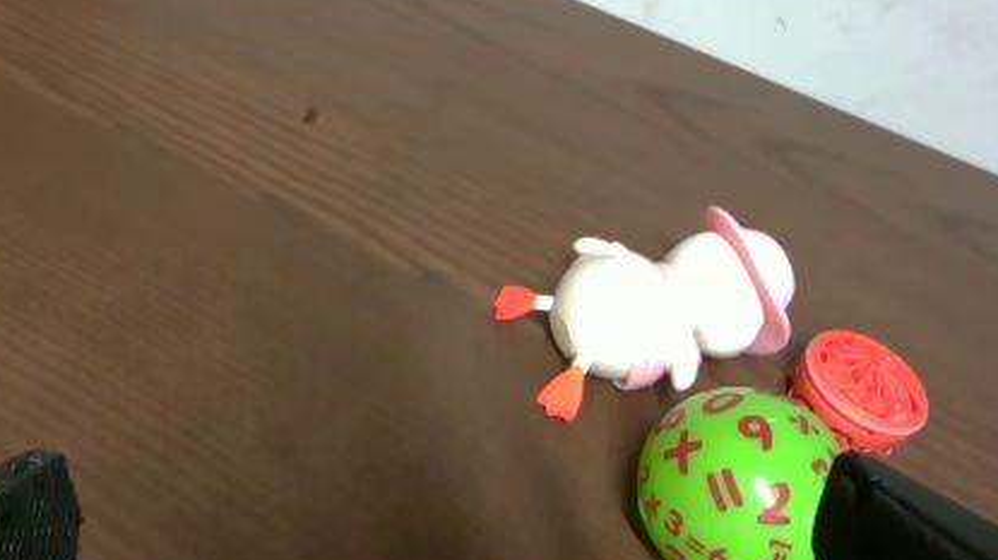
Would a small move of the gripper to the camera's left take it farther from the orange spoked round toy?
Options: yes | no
yes
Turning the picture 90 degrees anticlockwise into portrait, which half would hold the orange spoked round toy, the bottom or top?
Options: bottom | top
top
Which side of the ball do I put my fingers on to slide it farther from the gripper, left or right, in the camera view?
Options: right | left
left
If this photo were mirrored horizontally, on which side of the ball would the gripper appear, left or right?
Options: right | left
right
